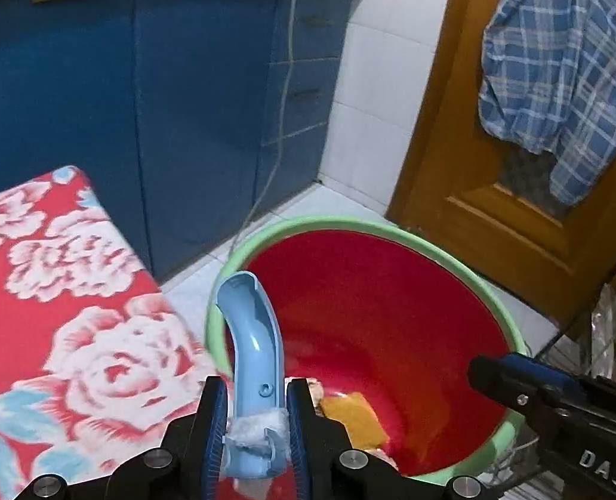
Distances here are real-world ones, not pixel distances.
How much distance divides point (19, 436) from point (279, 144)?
100.5 centimetres

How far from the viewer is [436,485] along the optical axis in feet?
0.222

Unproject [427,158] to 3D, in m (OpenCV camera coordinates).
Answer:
(0.369, -0.285, 1.073)

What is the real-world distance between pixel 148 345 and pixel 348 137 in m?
1.187

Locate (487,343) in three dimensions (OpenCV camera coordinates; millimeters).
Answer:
(159, 76, 288)

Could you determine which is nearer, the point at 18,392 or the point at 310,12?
the point at 18,392

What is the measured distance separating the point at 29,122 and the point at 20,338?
416 millimetres

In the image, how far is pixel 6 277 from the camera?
0.202 metres

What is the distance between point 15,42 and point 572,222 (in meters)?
1.337

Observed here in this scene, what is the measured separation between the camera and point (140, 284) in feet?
0.725

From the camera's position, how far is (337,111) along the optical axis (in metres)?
1.227

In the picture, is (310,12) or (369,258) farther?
(310,12)

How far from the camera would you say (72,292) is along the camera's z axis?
0.674ft

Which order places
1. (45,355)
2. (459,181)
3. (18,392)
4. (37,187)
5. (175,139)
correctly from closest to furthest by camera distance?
(18,392), (45,355), (37,187), (175,139), (459,181)

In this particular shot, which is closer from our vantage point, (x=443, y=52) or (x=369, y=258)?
(x=369, y=258)

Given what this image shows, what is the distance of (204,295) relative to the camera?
90.7 cm

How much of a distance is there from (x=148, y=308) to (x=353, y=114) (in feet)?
3.760

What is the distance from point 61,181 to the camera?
0.299 meters

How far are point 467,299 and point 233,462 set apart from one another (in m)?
0.276

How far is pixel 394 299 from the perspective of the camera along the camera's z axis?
37.4 cm

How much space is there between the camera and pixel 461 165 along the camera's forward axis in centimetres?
102.7

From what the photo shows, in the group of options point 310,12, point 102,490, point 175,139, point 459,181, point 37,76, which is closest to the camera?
point 102,490

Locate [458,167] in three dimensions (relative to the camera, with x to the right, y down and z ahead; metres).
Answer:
(0.459, -0.257, 1.036)
